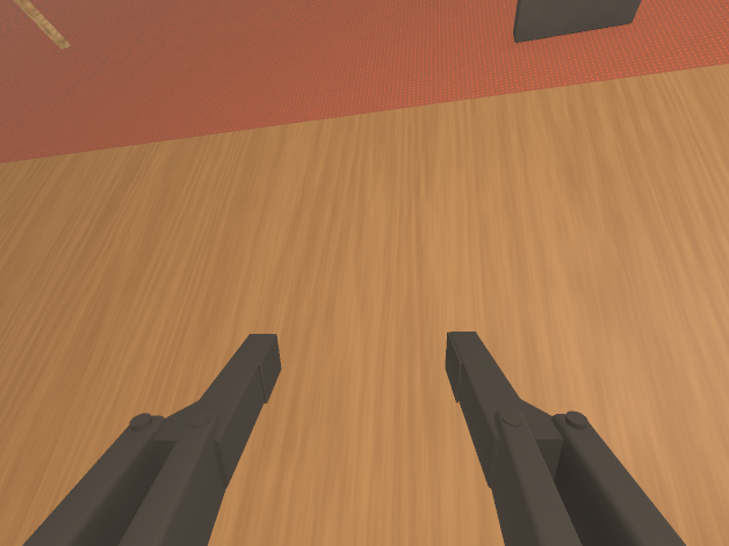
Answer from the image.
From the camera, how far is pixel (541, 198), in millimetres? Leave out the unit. 164
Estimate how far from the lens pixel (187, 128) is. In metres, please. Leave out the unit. 1.421
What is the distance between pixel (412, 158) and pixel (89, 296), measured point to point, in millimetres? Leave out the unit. 207
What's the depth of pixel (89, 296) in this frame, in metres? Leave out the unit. 0.204
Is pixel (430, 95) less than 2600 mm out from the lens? Yes
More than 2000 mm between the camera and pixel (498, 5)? No
